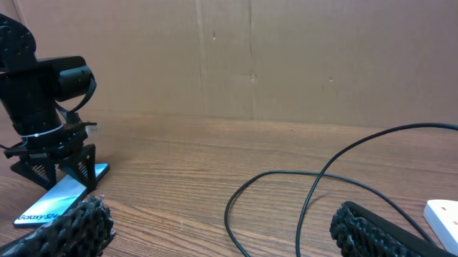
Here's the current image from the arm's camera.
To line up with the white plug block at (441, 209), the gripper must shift right.
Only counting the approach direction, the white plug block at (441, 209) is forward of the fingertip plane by 0.15 metres.
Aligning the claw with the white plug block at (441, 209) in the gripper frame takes 0.27 metres to the right and 0.14 metres down.
